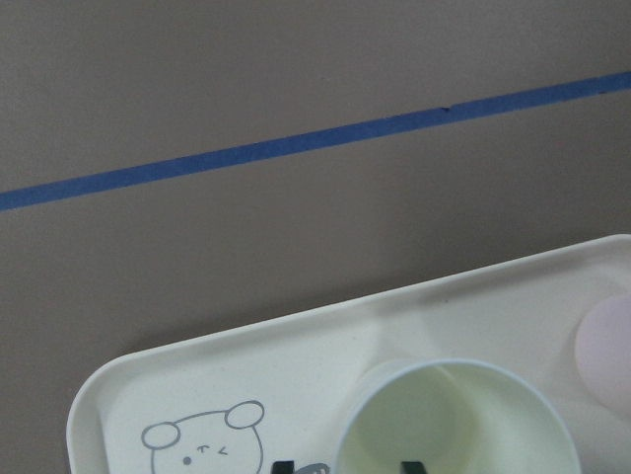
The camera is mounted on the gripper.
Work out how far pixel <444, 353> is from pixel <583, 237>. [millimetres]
94 mm
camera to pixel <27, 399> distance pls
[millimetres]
226 mm
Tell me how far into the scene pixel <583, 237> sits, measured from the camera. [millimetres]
237 mm
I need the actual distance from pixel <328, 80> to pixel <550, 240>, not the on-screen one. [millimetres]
144 mm
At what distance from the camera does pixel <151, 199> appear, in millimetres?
240 mm
